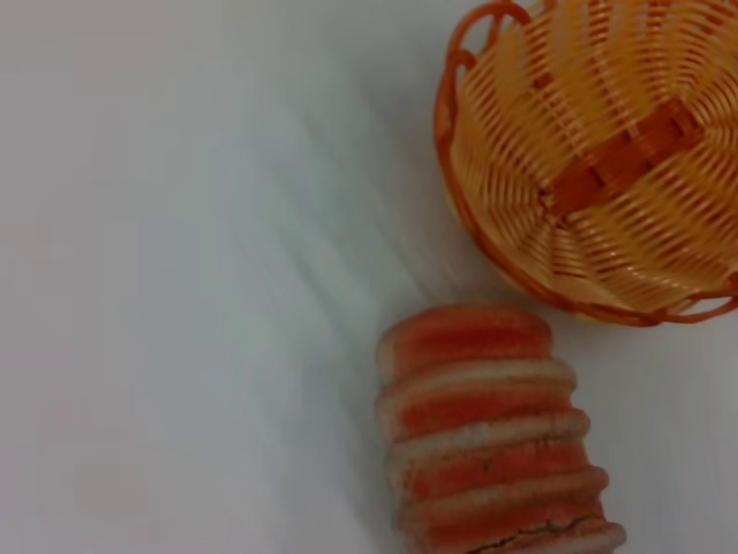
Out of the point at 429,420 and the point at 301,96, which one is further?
the point at 301,96

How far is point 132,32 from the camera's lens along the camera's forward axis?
25.1 cm

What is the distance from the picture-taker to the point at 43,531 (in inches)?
7.77

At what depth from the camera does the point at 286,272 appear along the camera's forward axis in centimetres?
23.5

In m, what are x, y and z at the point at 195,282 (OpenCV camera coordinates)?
(-0.054, 0.001, 0.228)

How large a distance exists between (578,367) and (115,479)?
6.05 inches

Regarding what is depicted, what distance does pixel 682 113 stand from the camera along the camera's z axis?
0.27 meters

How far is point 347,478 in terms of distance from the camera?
0.22 m

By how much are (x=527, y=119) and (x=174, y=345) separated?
0.15 m

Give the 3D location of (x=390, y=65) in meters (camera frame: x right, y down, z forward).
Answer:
(0.011, -0.082, 0.268)

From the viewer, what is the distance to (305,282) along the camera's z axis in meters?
0.24

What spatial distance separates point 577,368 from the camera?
244 millimetres

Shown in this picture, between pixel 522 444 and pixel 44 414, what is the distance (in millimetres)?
137

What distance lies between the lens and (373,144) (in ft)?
0.84

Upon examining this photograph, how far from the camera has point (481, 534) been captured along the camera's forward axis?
186mm

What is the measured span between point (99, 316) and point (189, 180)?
54 mm

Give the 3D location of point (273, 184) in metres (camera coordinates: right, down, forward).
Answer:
(-0.030, -0.034, 0.244)

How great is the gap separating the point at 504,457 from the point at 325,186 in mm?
112

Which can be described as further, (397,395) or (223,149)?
(223,149)

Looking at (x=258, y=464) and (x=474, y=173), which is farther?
(x=474, y=173)

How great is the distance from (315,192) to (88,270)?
0.259ft
